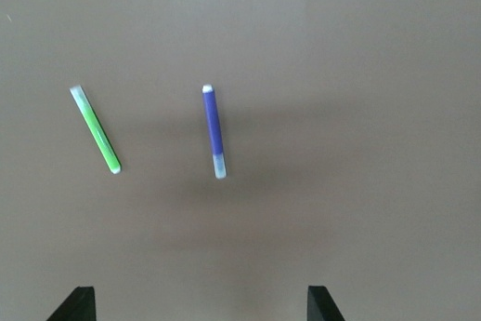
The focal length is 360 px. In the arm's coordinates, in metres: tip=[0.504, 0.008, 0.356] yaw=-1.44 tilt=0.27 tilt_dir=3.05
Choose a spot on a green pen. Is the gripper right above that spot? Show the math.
Green pen: at (78, 94)
Going straight down, the gripper lands at: (232, 115)
Error right in the picture: about -0.212 m
Error up in the picture: about 0.031 m
Picture right, in the arm's axes = (cos(yaw), sin(yaw)) = (cos(-1.44), sin(-1.44)) = (0.130, -0.991)
Picture up, in the arm's axes = (-sin(yaw), cos(yaw)) = (0.991, 0.130)
Move = error right * picture right + error up * picture up = -0.212 * (0.130, -0.991) + 0.031 * (0.991, 0.130) = (0.003, 0.214) m
Goal = tip + move = (0.504, 0.008) + (0.003, 0.214) = (0.507, 0.222) m
Length of the move = sqrt(0.003^2 + 0.214^2) = 0.214 m
Lined up (within 0.02 m)? 0.214 >= 0.02, so no
